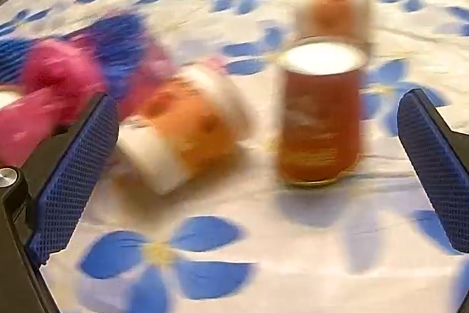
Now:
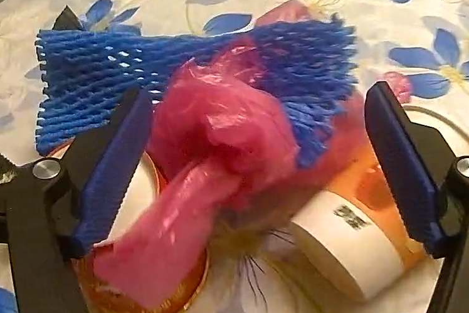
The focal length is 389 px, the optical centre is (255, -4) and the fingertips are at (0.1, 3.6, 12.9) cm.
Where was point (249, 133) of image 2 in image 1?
[64, 67]
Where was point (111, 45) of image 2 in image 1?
[14, 45]
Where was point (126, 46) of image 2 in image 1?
[23, 45]
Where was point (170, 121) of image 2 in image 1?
[27, 70]
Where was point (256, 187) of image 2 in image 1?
[79, 108]
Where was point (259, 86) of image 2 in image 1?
[88, 56]
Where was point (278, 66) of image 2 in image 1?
[102, 45]
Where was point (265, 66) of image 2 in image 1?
[92, 45]
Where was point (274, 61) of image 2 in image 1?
[101, 42]
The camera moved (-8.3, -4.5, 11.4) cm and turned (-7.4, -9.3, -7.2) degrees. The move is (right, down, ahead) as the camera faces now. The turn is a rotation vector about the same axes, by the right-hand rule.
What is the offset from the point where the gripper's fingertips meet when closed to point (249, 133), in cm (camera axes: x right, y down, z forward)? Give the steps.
In image 1: (64, 67)
Lens distortion: large, but it mostly cancels out here
Corrected for the turn = (64, 67) rotated by (7.4, 9.3, 7.2) degrees = (135, -6)
Disparity in y = -6 - 133 = -139 px
Pixels from centre = -6 - (-4) = -2 px
Depth = (focal length * move down - pixels from centre * move ahead) / disparity = (389 * (-4.5) - (-2) * 11.4) / (-139) = (-1750.5 - (-22.8)) / (-139) = -1727.7 / (-139) = 12.4 cm
Right of the camera: about -0.2 cm
Down from the camera: about 4.6 cm
Offset = (right, down, depth) - fingertips = (-0.2, 4.6, 12.4) - (0.1, 3.6, 12.9) = (-0.3, 1.0, -0.5) cm
Between the fingers? yes
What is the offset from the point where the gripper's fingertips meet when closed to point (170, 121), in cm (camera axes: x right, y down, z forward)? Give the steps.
In image 1: (27, 70)
Lens distortion: large, but it mostly cancels out here
Corrected for the turn = (27, 70) rotated by (7.4, 9.3, 7.2) degrees = (103, -7)
Disparity in y = -7 - 121 = -128 px
Pixels from centre = -7 - (-4) = -3 px
Depth = (focal length * move down - pixels from centre * move ahead) / disparity = (389 * (-4.5) - (-3) * 11.4) / (-128) = (-1750.5 - (-34.2)) / (-128) = -1716.3 / (-128) = 13.4 cm
Right of the camera: about -3.1 cm
Down from the camera: about 4.5 cm
Offset = (right, down, depth) - fingertips = (-3.1, 4.5, 13.4) - (0.1, 3.6, 12.9) = (-3.2, 0.9, 0.5) cm
Between the fingers? maybe
